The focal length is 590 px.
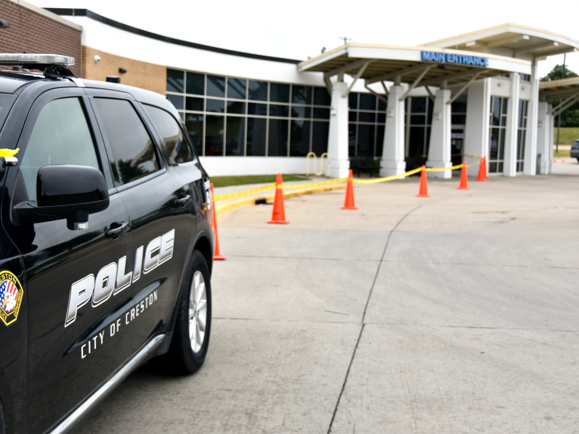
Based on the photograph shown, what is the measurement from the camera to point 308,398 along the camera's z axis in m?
3.96

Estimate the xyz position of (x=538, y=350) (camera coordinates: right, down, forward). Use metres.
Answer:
(2.08, 1.11, 4.97)

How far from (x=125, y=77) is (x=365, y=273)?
1605cm

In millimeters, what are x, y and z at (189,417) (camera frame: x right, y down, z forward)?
(-611, 1224, 3635)

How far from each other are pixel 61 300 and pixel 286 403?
1903 millimetres

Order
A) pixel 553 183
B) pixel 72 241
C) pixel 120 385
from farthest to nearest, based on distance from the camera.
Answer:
1. pixel 553 183
2. pixel 120 385
3. pixel 72 241

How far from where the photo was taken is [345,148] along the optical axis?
26828mm

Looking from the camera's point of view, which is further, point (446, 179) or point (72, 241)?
point (446, 179)

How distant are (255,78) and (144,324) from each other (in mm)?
24582

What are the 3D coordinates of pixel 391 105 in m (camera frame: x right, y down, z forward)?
(4.75, -5.20, 27.73)

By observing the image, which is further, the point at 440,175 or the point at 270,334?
the point at 440,175

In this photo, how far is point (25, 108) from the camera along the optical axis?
256cm

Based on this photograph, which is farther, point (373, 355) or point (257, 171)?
point (257, 171)

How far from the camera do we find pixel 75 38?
59.8 feet

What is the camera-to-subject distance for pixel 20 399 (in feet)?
7.13

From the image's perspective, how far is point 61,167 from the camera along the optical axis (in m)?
2.30

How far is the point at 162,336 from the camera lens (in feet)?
12.1

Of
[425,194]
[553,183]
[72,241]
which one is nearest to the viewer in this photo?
[72,241]

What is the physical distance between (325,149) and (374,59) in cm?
701

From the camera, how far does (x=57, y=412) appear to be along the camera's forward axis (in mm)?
2476

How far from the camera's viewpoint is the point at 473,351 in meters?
4.92

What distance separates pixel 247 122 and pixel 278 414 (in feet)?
79.7

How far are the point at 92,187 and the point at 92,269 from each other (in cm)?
51
